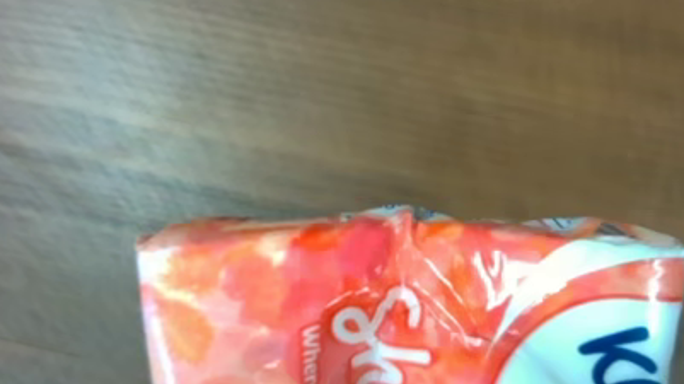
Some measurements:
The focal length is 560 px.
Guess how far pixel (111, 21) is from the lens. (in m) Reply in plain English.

Somewhere near 0.146 meters.

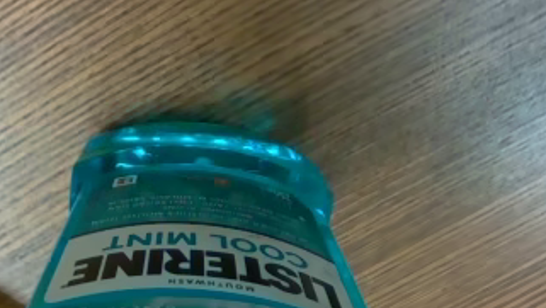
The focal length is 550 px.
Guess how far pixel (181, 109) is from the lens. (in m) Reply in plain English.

Somewhere near 0.181 meters.

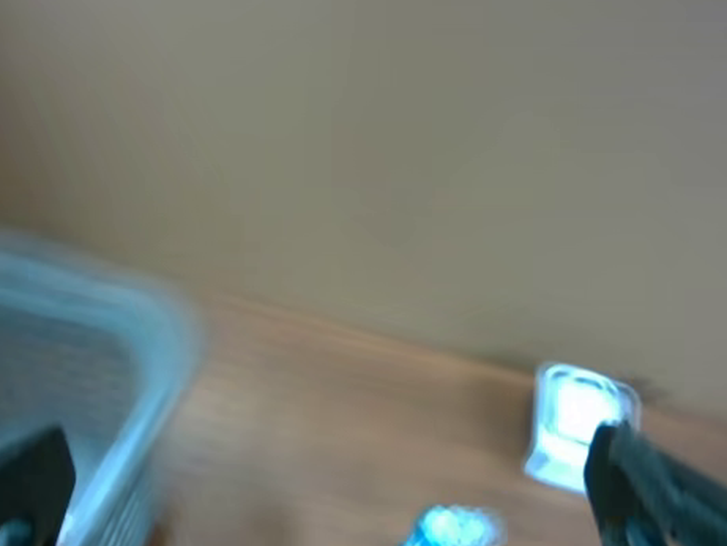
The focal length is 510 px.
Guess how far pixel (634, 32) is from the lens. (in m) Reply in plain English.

Somewhere near 0.434 meters.

